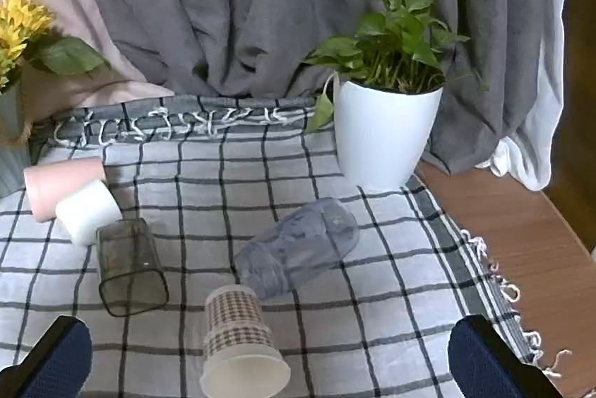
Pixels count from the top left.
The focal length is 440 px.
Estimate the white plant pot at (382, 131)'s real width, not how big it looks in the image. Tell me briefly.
About 118 millimetres, judging by the image.
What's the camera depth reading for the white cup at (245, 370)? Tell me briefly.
Roughly 324 millimetres.
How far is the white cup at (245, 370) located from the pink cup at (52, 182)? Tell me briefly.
It's about 341 millimetres.
